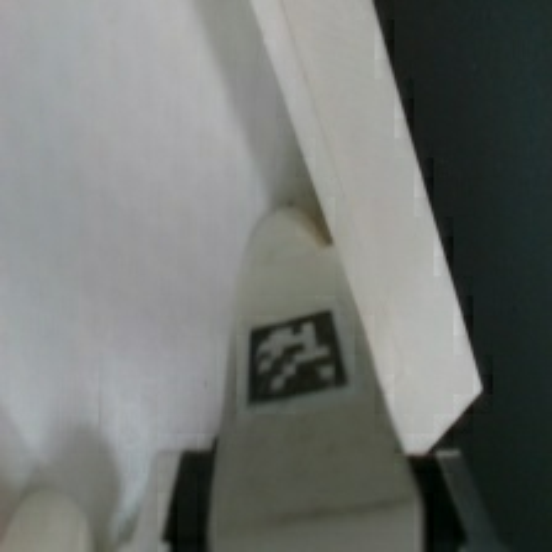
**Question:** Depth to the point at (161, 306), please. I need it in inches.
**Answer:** 5.8 in.

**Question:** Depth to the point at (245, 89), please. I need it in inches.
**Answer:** 5.2 in.

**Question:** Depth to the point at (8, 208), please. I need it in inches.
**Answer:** 5.4 in.

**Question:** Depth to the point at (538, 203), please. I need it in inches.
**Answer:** 5.9 in.

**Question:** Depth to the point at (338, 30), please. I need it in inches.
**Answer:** 4.2 in.

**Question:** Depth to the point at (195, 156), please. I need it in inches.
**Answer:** 5.4 in.

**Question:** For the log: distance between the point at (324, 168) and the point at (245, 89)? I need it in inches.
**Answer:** 1.4 in.

